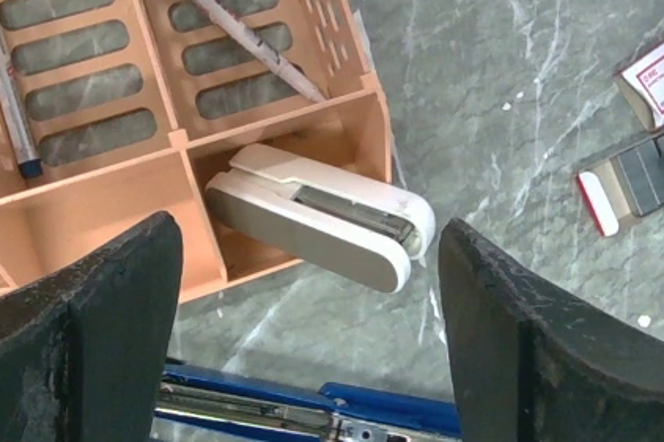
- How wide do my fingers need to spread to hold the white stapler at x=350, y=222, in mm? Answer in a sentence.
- In reality, the white stapler at x=350, y=222 is 42 mm wide.
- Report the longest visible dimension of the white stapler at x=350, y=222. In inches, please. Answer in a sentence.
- At full length, the white stapler at x=350, y=222 measures close to 3.9 in.
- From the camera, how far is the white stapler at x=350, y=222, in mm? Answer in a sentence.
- From where the picture was taken, the white stapler at x=350, y=222 is about 287 mm away.
